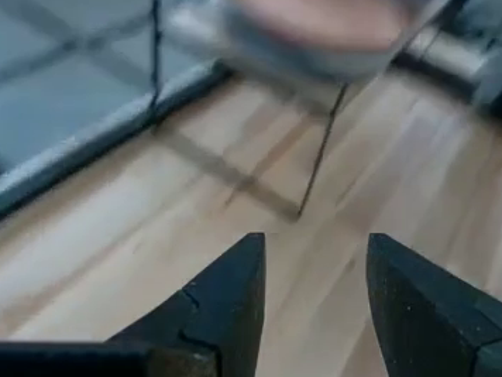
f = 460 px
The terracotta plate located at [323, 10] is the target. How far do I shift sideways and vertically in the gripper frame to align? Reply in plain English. You'd move 1.1 inches right and 2.1 inches up.
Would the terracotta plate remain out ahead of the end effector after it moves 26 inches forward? Nope
